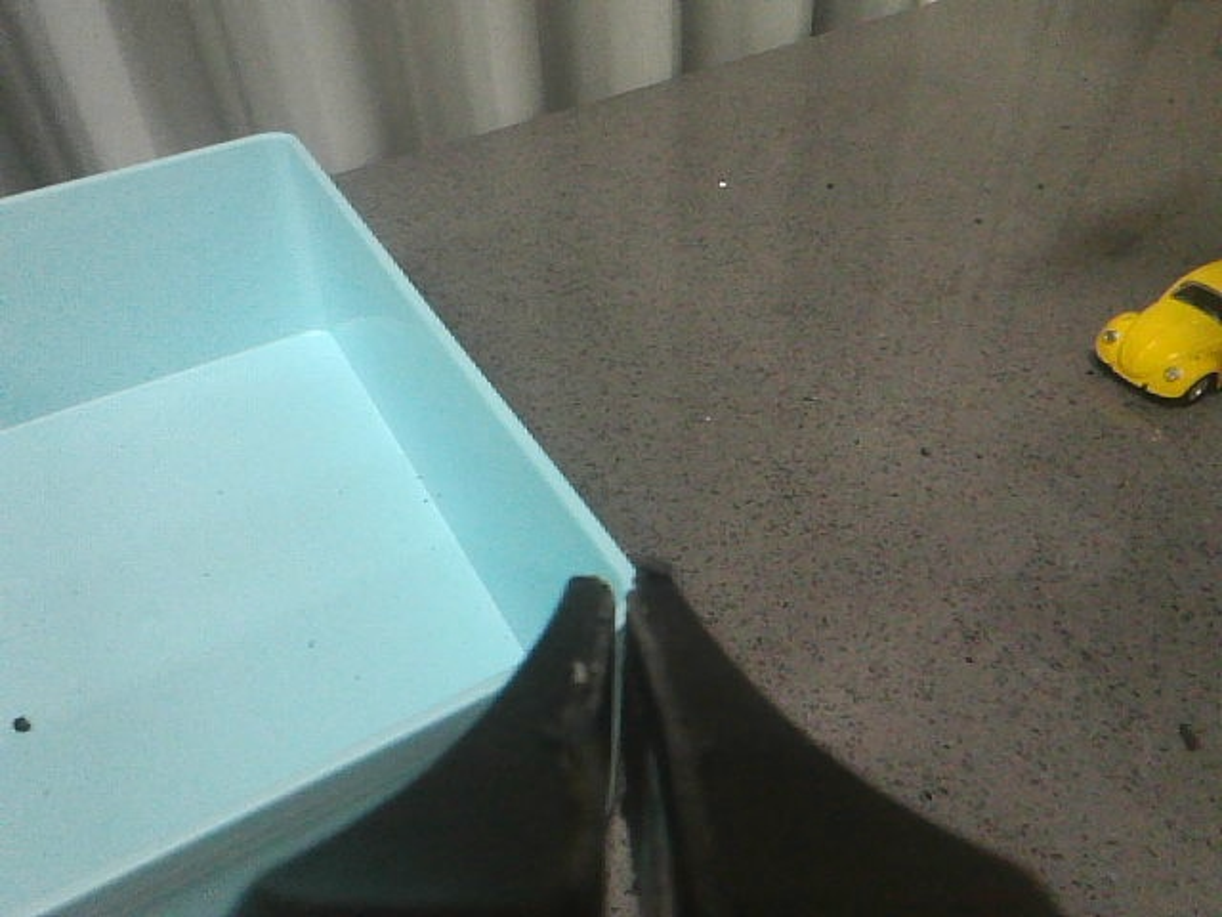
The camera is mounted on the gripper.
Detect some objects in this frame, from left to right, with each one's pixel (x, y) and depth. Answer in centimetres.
- light blue box: [272, 541], 35.9 cm
- yellow toy car: [1171, 348], 40.7 cm

